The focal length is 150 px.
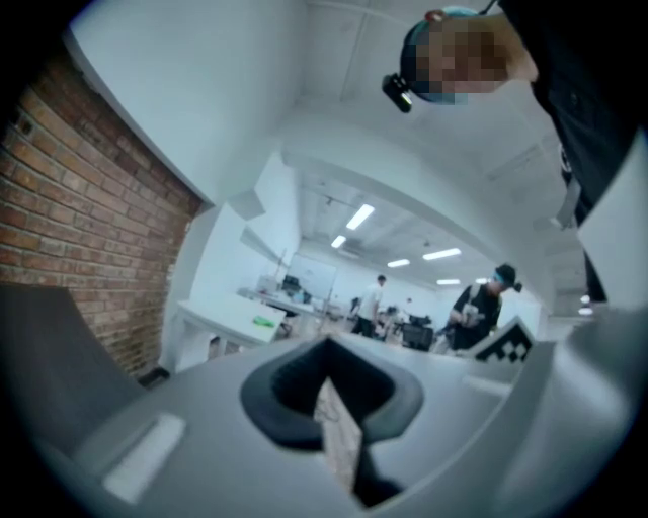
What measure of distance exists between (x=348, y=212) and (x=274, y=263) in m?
2.204

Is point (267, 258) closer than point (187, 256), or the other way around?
point (187, 256)

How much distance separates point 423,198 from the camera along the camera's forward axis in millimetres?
1233

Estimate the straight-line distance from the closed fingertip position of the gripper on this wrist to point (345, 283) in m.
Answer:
5.000

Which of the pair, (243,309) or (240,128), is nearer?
(240,128)

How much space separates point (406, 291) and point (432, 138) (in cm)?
461.2

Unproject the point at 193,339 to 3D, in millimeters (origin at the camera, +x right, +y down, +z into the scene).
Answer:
(-964, 576, 842)

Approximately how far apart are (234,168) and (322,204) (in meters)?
2.927

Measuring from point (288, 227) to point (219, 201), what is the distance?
91.50 inches

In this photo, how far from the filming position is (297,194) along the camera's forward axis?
303.3 centimetres

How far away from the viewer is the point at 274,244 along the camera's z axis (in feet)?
8.494

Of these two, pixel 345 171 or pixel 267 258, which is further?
pixel 267 258

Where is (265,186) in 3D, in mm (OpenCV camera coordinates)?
(-459, -578, 1067)

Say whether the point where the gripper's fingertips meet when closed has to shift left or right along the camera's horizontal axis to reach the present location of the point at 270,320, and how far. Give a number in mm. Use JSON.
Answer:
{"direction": "left", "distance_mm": 403}

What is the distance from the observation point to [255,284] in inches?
103.47

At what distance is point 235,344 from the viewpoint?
5.460ft

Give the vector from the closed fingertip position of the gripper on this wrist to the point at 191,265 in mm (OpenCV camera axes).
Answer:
(-860, -26, 684)

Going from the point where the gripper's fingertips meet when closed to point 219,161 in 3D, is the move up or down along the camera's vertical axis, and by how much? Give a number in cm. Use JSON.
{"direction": "up", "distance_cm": 65.9}

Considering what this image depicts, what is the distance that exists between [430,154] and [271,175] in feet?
5.771

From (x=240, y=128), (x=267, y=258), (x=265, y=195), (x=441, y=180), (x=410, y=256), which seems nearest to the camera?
(x=240, y=128)

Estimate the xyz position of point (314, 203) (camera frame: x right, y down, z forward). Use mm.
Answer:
(-273, -1450, 3698)

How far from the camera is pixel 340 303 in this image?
4.899 metres

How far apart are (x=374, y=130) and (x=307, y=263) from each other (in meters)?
2.880

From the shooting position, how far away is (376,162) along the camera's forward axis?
1.197 metres

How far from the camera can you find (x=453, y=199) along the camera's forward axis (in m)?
1.312

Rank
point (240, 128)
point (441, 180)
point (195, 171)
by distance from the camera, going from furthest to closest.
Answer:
1. point (441, 180)
2. point (240, 128)
3. point (195, 171)

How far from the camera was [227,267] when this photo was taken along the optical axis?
1157mm
